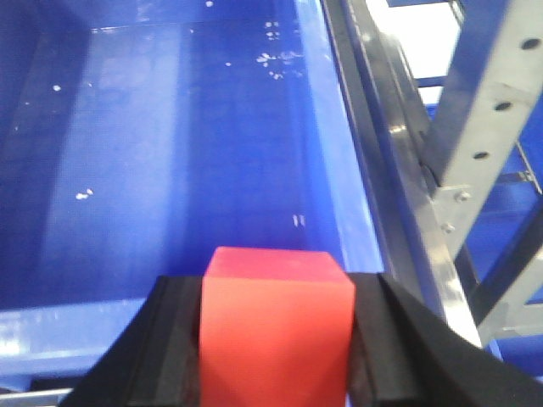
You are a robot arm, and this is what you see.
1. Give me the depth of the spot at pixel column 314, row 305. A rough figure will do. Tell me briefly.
Depth: 4 inches.
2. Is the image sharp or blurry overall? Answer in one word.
Blurry
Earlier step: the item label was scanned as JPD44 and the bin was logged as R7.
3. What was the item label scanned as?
JPD44
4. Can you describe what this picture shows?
A gripper's dark fingers are around a coloured block above a scuffed blue surface, with a metal frame with holes on the right.
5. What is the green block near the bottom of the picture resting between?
The block is red, not green, and it sits between the dark gripper fingers.
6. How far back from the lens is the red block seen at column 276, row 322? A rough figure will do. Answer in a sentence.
That's 4 inches.
